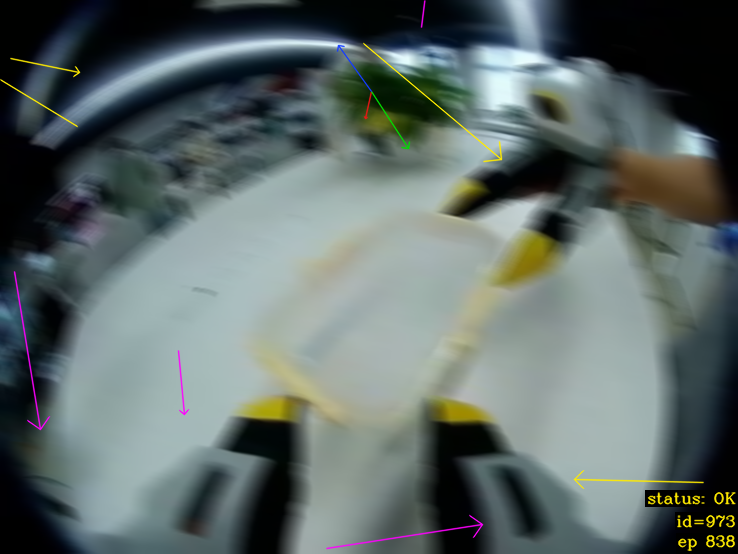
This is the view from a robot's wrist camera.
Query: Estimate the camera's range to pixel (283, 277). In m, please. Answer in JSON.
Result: {"answer_m": 0.290}
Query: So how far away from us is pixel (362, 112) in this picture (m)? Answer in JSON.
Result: {"answer_m": 0.466}
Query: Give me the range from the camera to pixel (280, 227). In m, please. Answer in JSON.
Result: {"answer_m": 0.405}
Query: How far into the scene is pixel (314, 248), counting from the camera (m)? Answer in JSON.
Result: {"answer_m": 0.329}
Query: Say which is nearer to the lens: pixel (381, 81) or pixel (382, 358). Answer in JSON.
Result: {"answer": "pixel (382, 358)"}
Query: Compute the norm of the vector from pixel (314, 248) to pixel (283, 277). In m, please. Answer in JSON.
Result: {"answer_m": 0.065}
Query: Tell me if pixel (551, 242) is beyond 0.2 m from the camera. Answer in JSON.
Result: {"answer": false}
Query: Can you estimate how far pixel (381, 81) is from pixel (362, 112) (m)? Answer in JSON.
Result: {"answer_m": 0.094}
